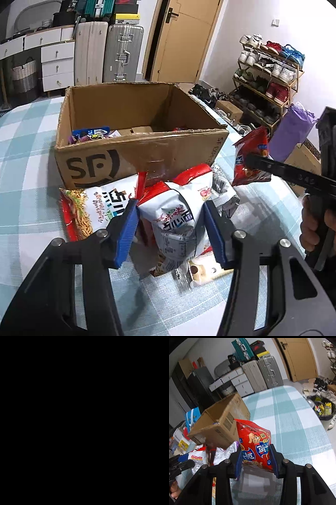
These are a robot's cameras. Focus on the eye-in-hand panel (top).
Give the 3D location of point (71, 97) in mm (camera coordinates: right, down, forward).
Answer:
(-181, -131, 236)

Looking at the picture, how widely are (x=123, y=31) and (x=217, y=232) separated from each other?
6.028 ft

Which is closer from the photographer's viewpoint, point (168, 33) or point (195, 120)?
point (195, 120)

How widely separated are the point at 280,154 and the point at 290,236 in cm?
138.3

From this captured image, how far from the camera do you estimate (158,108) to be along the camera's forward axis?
1.106ft

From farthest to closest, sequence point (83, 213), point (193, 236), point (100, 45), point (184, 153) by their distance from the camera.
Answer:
point (100, 45), point (184, 153), point (83, 213), point (193, 236)

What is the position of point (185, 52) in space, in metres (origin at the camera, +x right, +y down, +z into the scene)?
(0.243, -1.703, 1.890)

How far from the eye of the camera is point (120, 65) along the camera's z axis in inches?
56.00

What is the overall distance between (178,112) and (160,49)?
2.021 m

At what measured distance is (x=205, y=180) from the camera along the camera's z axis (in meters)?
0.155

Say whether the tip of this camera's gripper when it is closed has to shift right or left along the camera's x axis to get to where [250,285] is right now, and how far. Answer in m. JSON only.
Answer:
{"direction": "right", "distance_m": 0.027}

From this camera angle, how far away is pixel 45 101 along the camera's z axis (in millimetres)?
381

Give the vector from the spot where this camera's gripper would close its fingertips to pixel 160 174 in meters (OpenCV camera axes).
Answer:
(-0.013, -0.023, 0.081)

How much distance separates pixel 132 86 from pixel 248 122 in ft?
5.599

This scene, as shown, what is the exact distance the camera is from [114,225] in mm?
85

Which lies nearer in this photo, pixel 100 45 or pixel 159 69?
pixel 100 45

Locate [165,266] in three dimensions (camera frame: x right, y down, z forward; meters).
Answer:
(-0.003, 0.090, 0.126)

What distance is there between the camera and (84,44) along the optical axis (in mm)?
1075

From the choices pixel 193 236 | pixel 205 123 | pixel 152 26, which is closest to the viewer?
pixel 193 236

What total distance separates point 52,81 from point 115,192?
6.087ft

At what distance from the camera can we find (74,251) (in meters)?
0.063

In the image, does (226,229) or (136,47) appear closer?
(226,229)

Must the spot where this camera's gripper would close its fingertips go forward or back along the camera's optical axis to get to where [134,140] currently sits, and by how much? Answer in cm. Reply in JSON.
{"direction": "forward", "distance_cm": 2.4}

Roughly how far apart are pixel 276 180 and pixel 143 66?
7.591ft

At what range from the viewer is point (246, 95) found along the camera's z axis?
1.583m

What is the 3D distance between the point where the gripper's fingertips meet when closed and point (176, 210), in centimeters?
1.7

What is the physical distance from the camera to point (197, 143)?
198mm
